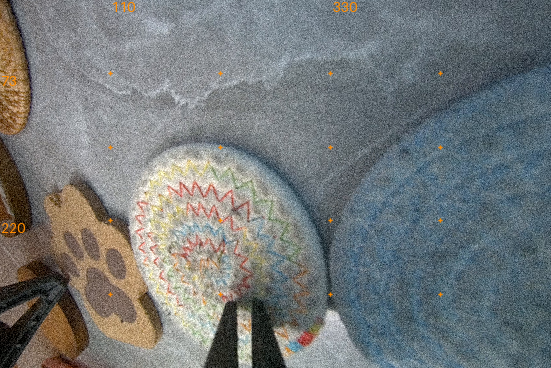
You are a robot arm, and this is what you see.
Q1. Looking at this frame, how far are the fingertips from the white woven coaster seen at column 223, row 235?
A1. around 1.3 inches

